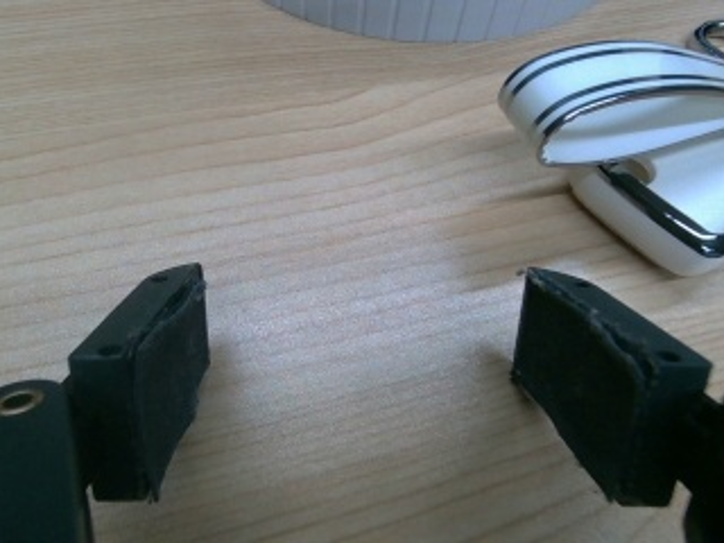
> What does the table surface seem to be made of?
Wood or wood-effect laminate
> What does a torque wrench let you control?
How tightly a fastener is turned
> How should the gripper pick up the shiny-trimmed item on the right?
Grip it gently by its sides so the glossy trim doesn't get scratched.
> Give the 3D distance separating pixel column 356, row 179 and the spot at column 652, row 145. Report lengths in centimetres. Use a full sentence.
Going straight from pixel column 356, row 179 to the spot at column 652, row 145 covers 7.0 cm.
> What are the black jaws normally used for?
Gripping and holding objects
